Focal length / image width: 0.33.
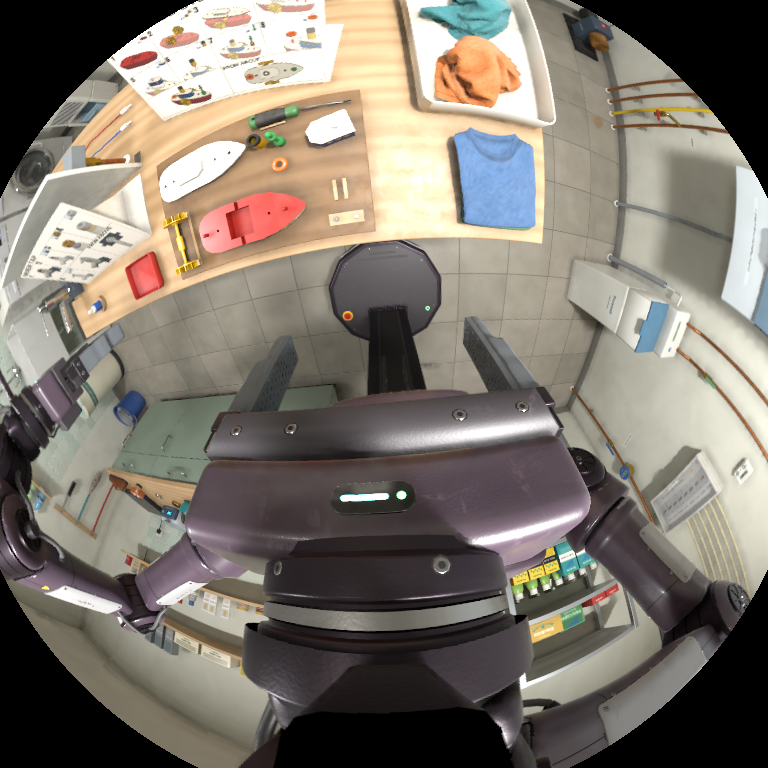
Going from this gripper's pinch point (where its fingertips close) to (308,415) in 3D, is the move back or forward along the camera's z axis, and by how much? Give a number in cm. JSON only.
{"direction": "back", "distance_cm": 8.3}

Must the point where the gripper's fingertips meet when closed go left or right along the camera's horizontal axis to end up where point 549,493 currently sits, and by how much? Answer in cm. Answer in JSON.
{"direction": "right", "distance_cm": 4.2}

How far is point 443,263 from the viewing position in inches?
49.25

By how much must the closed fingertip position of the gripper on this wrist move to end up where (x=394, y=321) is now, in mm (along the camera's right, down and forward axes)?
(46, -223, 856)

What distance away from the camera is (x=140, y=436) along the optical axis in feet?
4.397

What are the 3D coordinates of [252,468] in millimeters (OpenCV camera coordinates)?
(-36, 23, 62)

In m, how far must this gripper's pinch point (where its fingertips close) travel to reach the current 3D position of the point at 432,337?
1.433

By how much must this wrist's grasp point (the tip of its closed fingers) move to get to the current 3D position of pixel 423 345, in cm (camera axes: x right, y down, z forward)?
(24.9, -21.0, 141.2)

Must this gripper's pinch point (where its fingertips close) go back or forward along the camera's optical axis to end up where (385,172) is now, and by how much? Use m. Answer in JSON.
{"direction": "forward", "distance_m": 0.231}

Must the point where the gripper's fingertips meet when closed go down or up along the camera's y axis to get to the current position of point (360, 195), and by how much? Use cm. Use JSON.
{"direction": "up", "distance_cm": 34.1}

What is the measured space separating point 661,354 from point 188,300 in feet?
9.084

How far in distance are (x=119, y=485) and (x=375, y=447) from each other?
2222mm

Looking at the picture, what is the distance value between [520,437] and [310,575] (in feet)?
0.202

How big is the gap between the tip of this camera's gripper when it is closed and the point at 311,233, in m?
0.431

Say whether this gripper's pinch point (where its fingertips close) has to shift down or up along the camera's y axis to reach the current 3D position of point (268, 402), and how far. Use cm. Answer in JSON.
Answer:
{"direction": "down", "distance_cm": 3.9}

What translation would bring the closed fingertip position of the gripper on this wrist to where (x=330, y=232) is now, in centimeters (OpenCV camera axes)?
(-10.6, -28.1, 29.5)

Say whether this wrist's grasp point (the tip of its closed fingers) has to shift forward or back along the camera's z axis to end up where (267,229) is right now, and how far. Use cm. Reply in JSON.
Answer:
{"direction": "forward", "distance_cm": 24.0}

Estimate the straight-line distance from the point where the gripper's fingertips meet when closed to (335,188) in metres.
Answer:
0.428

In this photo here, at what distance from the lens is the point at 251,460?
0.220ft

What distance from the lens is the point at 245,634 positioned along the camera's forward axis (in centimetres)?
2.9
